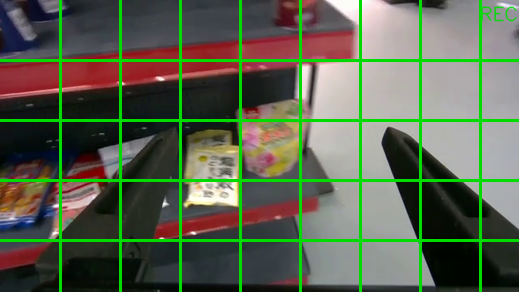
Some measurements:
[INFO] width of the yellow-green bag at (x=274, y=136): 16 centimetres
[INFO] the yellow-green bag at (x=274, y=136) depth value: 65 centimetres
